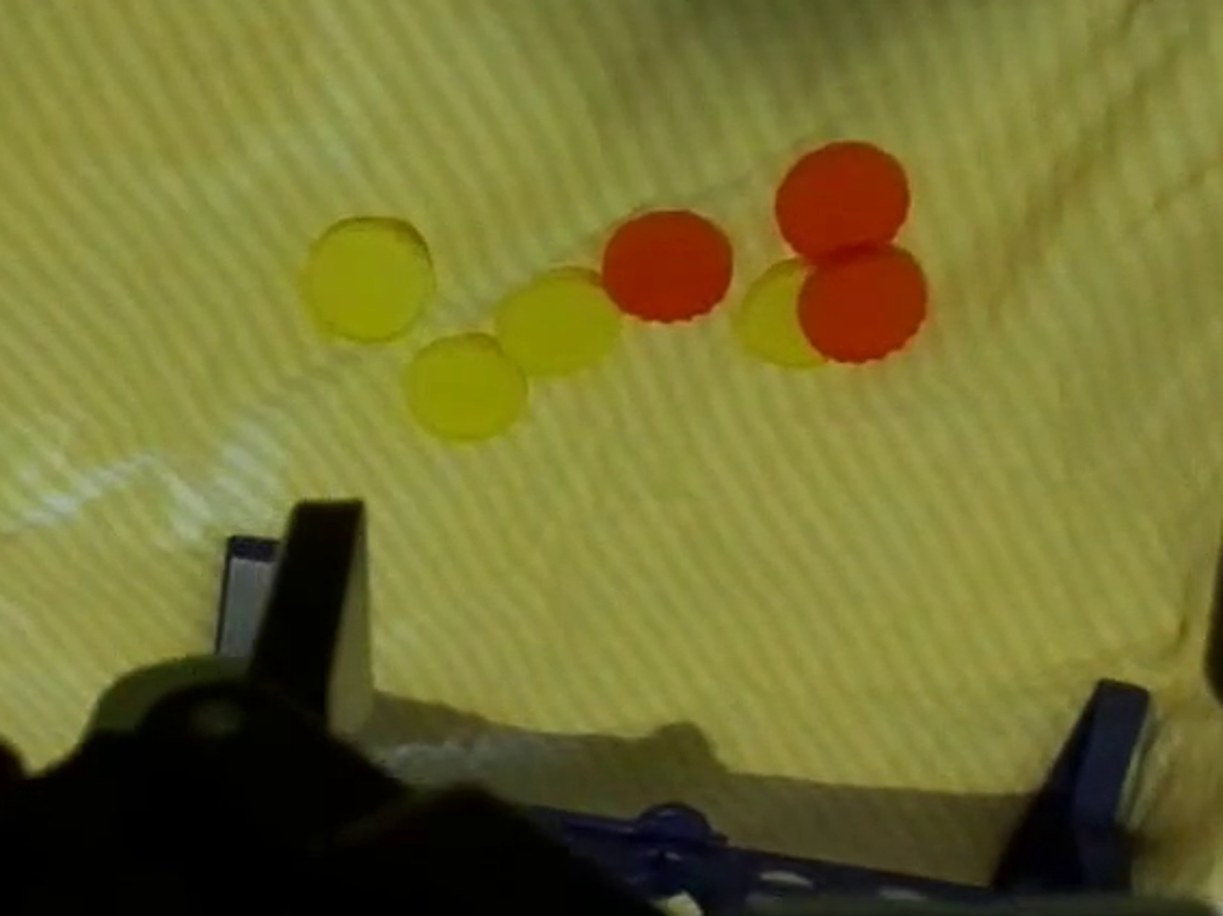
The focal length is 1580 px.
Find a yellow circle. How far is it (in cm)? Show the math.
Location: (370, 279)
Edge pixels: (299, 280), (437, 280)
Size in pixels = 437 − 299 = 138 px
Actual size ≈ 3.4 cm
Distance = focal length × actual size ÷ size in pixels = 1580 × 3.4 ÷ 138 = 38.9 cm
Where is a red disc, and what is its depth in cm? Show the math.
Location: (865, 301)
Edge pixels: (799, 318), (926, 293)
Size in pixels = √((926 − 799)² + (318 − 293)²) = 129 px
Actual size ≈ 3.1 cm
Distance = focal length × actual size ÷ size in pixels = 1580 × 3.1 ÷ 129 = 38.0 cm
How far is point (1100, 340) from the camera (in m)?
0.385
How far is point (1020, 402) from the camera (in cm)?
40.6
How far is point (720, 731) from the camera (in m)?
0.472
